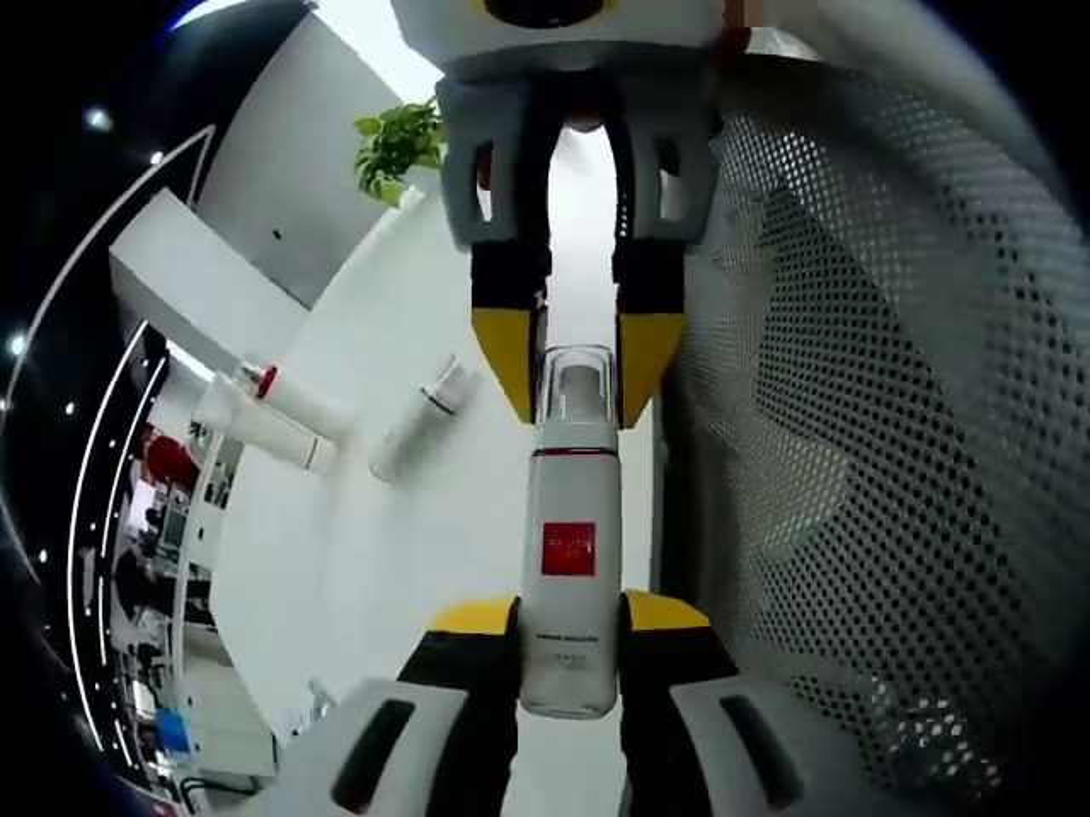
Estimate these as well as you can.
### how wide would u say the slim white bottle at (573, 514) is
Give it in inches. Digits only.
1.1

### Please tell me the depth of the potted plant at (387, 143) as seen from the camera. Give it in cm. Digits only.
68.9

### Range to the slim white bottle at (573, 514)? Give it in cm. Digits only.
10.2

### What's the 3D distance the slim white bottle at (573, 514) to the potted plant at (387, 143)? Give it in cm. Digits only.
114.2

